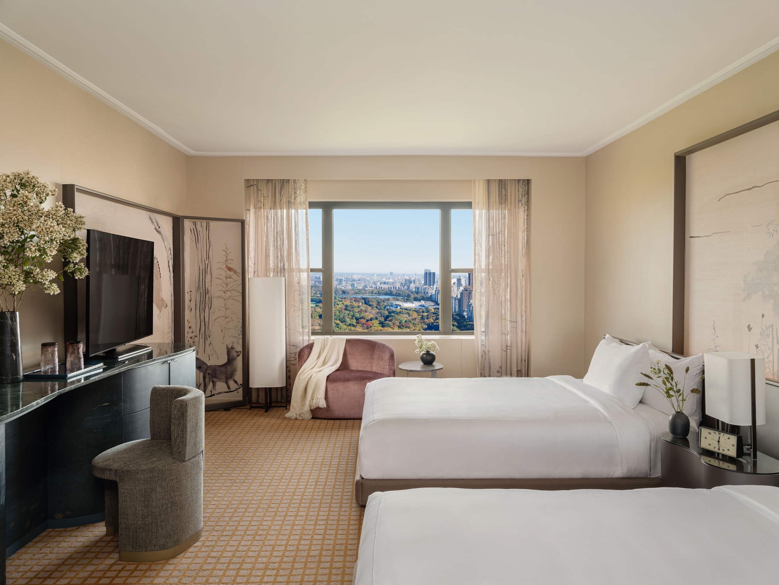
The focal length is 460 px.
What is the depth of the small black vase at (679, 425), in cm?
261.1
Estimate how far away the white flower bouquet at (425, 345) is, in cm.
512.9
